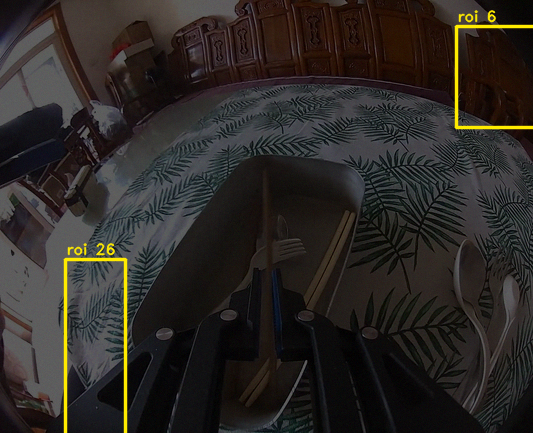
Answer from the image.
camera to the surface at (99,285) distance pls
The surface at (99,285) sits about 8.6 inches away.

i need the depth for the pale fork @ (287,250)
Maybe 6.6 inches.

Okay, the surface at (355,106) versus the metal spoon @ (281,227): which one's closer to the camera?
The metal spoon @ (281,227) is in front.

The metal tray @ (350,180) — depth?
Roughly 6.4 inches.

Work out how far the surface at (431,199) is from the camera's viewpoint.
It's 7.0 inches away.

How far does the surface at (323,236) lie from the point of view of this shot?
It's 7.3 inches away.

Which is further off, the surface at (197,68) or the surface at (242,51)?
That's the surface at (197,68).

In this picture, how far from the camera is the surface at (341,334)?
Maybe 2.8 inches.

